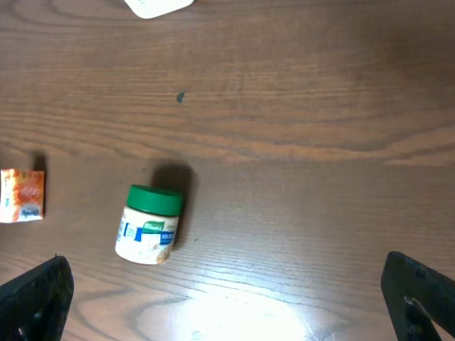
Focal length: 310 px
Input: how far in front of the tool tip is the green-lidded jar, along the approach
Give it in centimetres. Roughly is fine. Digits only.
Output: 23
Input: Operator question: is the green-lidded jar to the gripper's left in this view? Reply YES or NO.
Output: YES
